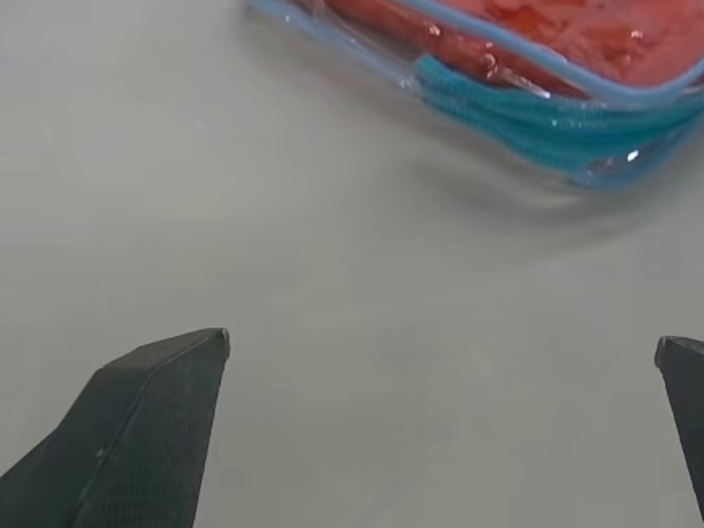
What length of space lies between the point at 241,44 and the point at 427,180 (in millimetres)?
102

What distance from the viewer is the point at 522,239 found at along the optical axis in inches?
7.22

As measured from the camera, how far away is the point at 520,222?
187mm

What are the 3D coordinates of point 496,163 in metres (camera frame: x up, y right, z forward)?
(0.031, 0.045, 0.199)

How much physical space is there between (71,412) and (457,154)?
15.8 cm

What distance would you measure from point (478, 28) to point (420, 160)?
0.045 m

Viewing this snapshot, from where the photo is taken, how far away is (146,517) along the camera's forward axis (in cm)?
6.9

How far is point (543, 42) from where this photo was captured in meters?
0.195

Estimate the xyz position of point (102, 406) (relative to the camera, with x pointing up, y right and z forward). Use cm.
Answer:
(-1.5, -2.7, 6.9)

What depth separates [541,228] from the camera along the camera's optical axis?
0.604ft

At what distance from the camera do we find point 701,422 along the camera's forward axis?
0.082 metres

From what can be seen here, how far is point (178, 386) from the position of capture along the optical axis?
0.082 metres

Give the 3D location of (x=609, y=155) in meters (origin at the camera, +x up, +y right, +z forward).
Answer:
(0.032, 0.076, 0.185)

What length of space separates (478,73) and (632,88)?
49mm

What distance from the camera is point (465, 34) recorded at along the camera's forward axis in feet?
0.680

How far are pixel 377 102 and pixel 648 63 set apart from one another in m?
0.086

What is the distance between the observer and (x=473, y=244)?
0.186 m
